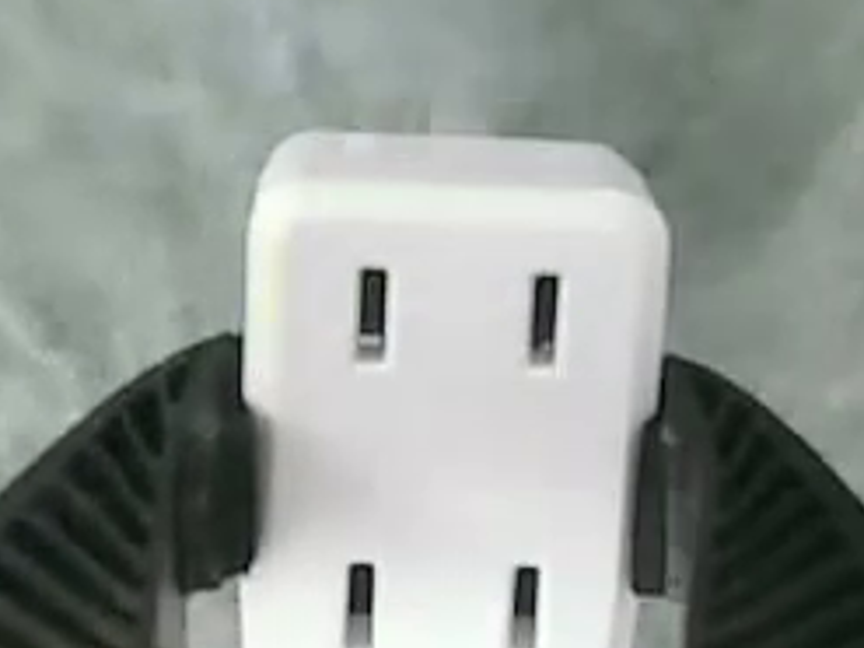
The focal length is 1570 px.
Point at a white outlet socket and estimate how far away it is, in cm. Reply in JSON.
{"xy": [456, 541], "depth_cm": 12.4}
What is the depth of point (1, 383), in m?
0.172
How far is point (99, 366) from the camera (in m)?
0.171
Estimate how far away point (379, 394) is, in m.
0.120
